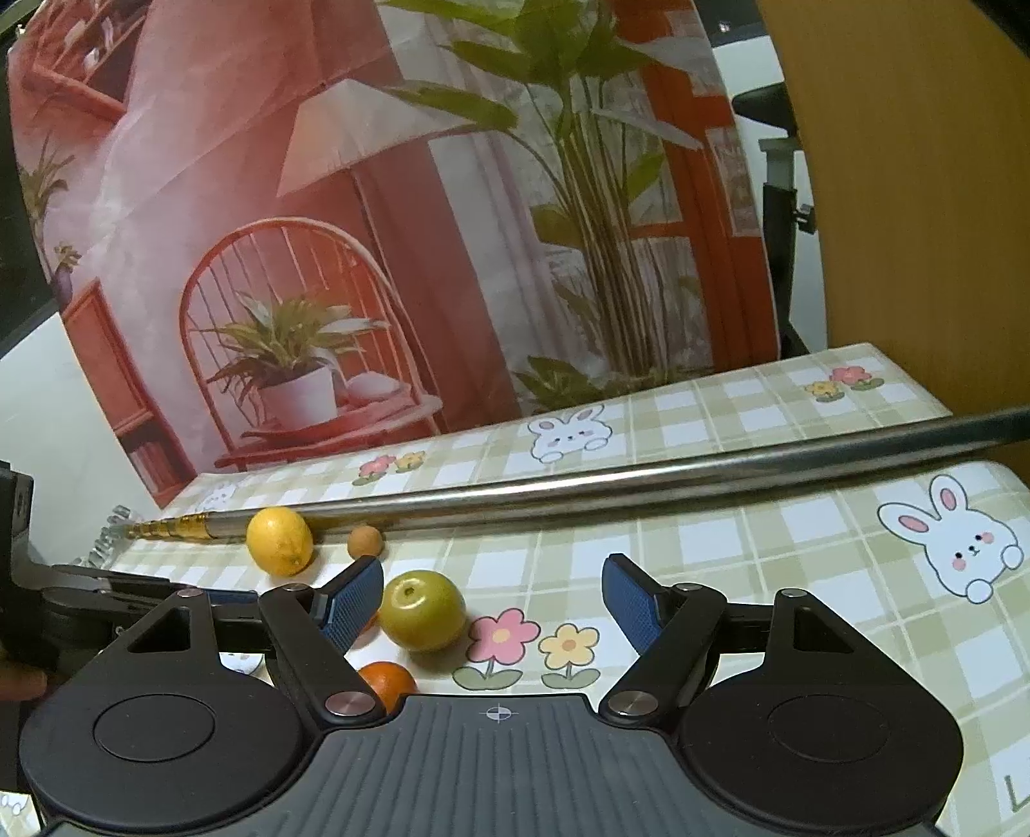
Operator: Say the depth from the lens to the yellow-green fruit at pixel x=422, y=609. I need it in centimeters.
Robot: approximately 23.3 centimeters
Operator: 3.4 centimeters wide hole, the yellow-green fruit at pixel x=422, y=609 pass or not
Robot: no
